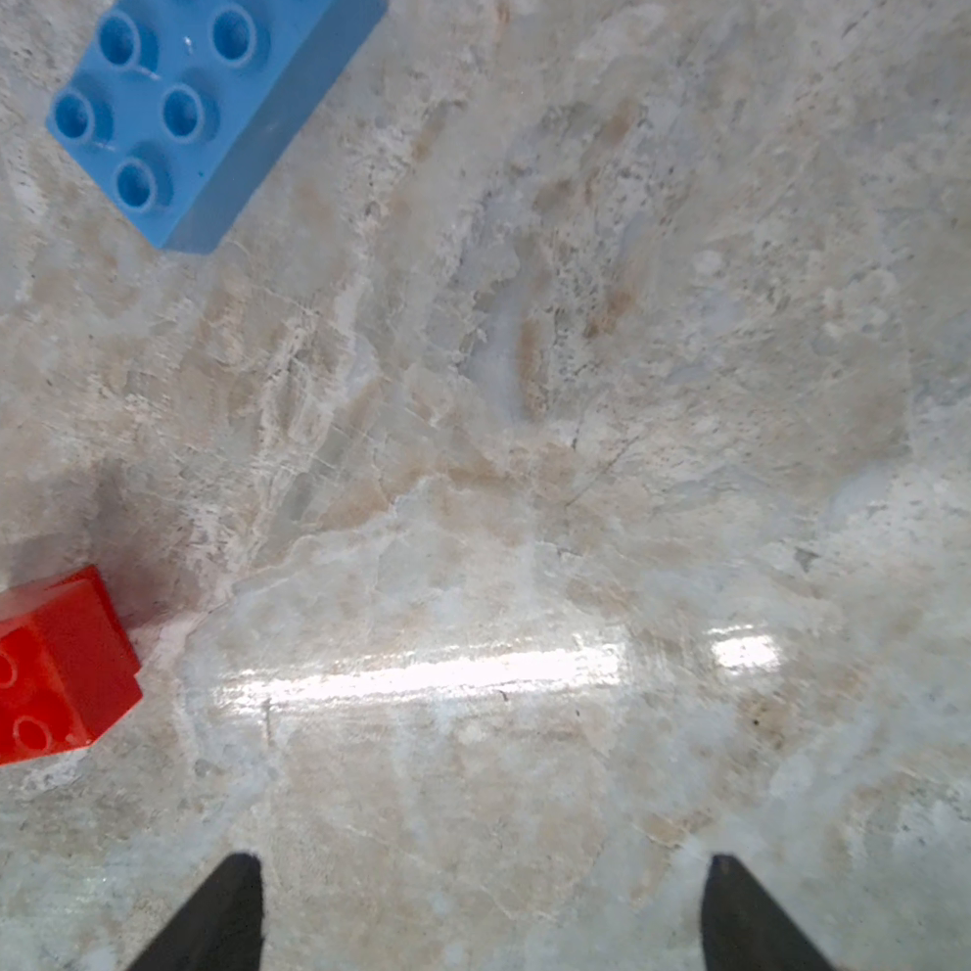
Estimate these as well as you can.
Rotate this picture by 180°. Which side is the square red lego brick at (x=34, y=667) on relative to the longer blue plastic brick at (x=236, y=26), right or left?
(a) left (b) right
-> (b) right
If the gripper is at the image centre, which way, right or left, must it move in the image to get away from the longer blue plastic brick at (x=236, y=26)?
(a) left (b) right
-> (b) right
